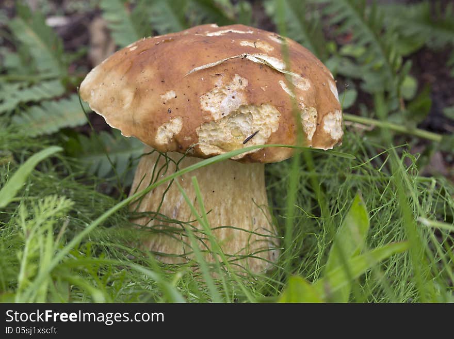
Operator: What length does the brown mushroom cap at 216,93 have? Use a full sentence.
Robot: In real life, the brown mushroom cap at 216,93 is about 5.1 inches long.
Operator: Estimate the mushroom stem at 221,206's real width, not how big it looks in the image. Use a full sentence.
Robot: Edge to edge, the mushroom stem at 221,206 spans 2.4 inches.
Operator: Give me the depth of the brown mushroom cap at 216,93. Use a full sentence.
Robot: By my estimate, the brown mushroom cap at 216,93 is 13.0 inches from the camera.
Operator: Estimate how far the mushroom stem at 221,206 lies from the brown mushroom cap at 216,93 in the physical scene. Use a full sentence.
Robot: Going straight from the brown mushroom cap at 216,93 to the mushroom stem at 221,206 covers 2.9 inches.
